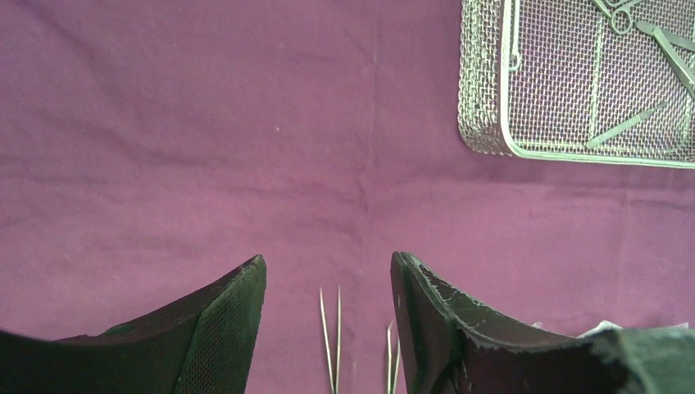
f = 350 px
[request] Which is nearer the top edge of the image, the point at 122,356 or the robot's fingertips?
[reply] The robot's fingertips are closer to the top edge than the point at 122,356.
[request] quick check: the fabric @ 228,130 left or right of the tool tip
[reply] Left, no doubt.
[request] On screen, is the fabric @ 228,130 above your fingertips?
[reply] Yes.
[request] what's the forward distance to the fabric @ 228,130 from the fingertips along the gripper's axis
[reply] Approximately 0.132 m.
